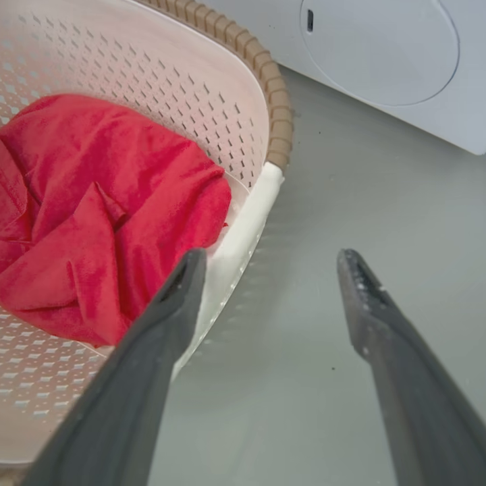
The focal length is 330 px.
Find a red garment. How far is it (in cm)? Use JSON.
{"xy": [92, 194], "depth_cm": 27.5}
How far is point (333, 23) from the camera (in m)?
0.254
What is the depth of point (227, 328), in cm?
31.2
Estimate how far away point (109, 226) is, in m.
0.261
